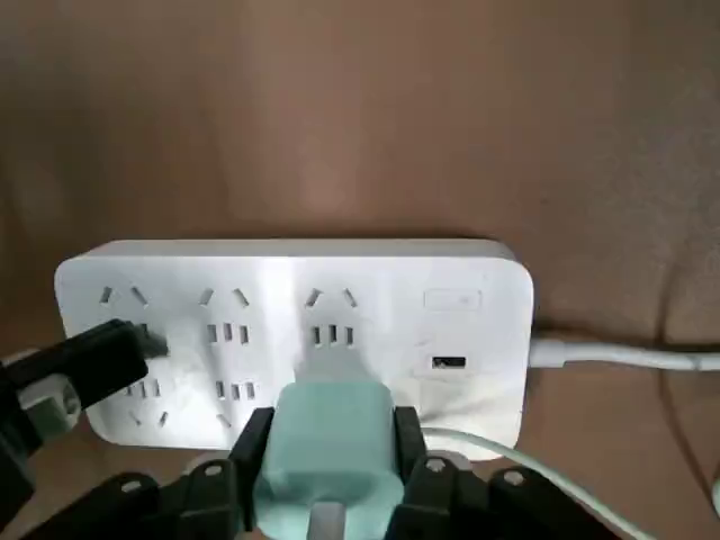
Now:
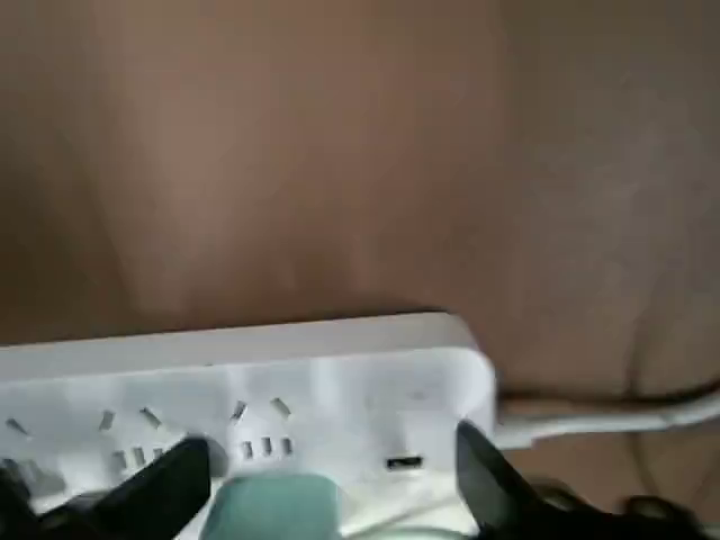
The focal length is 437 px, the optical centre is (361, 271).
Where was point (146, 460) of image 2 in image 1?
[233, 335]
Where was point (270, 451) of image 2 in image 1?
[335, 338]
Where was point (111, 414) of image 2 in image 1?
[210, 292]
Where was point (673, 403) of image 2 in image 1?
[699, 352]
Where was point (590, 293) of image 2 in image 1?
[629, 236]
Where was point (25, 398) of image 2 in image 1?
[146, 271]
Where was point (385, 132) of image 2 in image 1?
[456, 74]
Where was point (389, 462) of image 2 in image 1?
[435, 361]
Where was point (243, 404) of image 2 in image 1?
[317, 292]
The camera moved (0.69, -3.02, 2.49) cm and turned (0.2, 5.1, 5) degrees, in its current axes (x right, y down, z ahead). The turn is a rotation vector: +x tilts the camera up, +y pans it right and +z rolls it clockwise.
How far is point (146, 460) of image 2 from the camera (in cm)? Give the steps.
In image 1: (233, 335)
Lens distortion: small
Without the rotation = (233, 335) rotated by (-0.2, -5.1, -5) degrees = (196, 352)
Disparity in y = 352 - 460 = -108 px
Pixels from centre = 352 - 271 = 81 px
Depth = (focal length * move down - pixels from centre * move ahead) / disparity = (437 * (-3.02) - 81 * 2.49) / (-108) = (-1319.74 - 201.69) / (-108) = -1521.43 / (-108) = 14.1 cm
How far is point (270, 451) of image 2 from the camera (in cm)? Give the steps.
In image 1: (335, 338)
Lens distortion: small
Without the rotation = (335, 338) rotated by (-0.2, -5.1, -5) degrees = (302, 344)
Disparity in y = 344 - 451 = -107 px
Pixels from centre = 344 - 271 = 73 px
Depth = (focal length * move down - pixels from centre * move ahead) / disparity = (437 * (-3.02) - 73 * 2.49) / (-107) = (-1319.74 - 181.77) / (-107) = -1501.51 / (-107) = 14.0 cm
